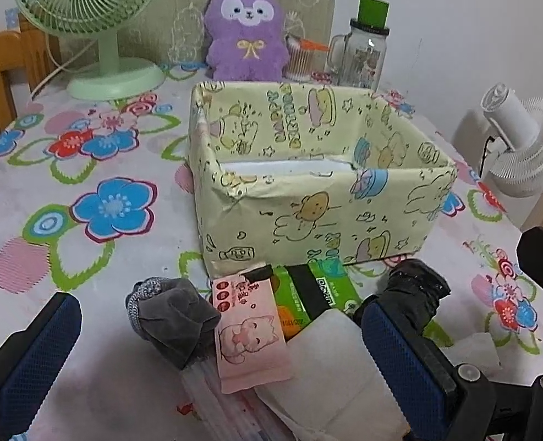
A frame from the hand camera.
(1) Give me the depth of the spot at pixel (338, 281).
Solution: About 244 mm from the camera.
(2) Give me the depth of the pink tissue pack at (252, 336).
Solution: About 185 mm from the camera.
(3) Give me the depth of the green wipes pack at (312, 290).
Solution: About 235 mm from the camera.
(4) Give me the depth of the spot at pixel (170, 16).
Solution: About 545 mm from the camera.
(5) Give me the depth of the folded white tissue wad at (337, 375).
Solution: About 169 mm from the camera.
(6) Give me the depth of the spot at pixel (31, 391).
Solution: About 62 mm from the camera.
